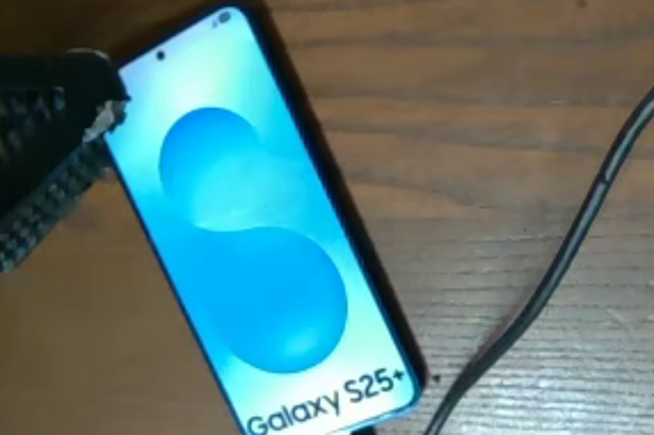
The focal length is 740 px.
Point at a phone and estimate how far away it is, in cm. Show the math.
Location: (220, 152)
Opposite edges: (166, 32), (345, 433)
Span in the image = sqrt((345 - 166)**2 + (433 - 32)**2) = 439 px
True span ~ 15.9 cm
Depth = focal length * true span / span in the image = 740 * 15.9 / 439 = 26.8 cm
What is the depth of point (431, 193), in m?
0.26
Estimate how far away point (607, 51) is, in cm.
22.4
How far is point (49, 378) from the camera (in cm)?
34.5
